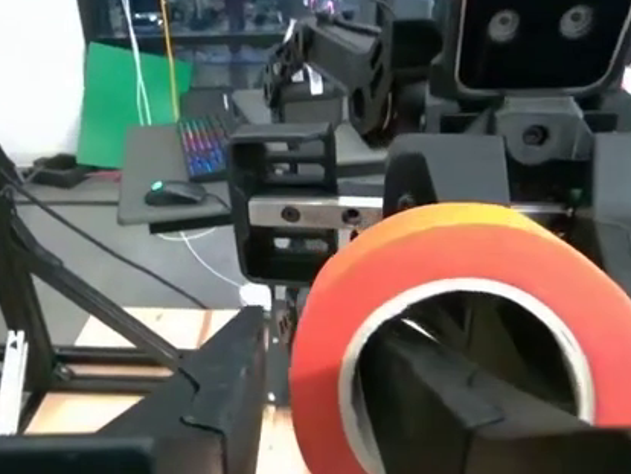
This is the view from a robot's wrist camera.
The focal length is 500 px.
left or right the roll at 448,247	right
